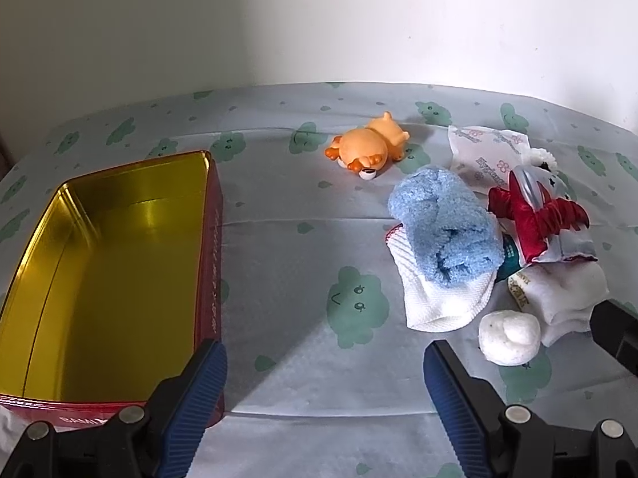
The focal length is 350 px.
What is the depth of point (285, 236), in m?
0.297
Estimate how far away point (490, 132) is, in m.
0.315
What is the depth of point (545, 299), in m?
0.205
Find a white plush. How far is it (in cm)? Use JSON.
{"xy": [509, 337], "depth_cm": 19.2}
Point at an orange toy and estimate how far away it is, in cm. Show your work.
Pixel: (363, 151)
Endpoints: (356, 128), (382, 168)
Span in the image = sqrt((382 - 356)^2 + (168 - 128)^2) = 48 px
True span ≈ 4.6 cm
Distance = focal length * true span / span in the image = 350 * 4.6 / 48 = 33.5 cm
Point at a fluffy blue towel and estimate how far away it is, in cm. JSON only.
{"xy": [452, 233], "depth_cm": 20.5}
